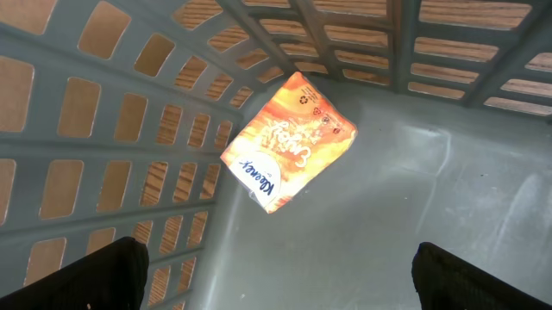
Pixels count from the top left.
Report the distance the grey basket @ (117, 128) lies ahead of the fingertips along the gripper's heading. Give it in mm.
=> 50 millimeters
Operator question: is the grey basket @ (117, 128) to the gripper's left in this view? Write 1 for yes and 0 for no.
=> 1
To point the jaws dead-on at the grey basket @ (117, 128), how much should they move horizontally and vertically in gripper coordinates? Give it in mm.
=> left by 73 millimeters and up by 27 millimeters
